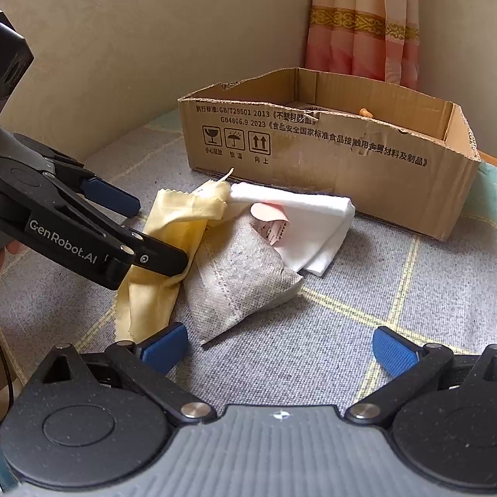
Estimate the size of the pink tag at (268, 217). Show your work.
Physical size ≈ 2.6 cm
Edge pixels: (261, 202), (279, 239)
Apparent size = √((279 - 261)² + (239 - 202)²) = 41 px
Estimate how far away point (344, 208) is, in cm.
16.6
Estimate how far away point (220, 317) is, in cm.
14.9
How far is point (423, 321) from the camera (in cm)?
15.9
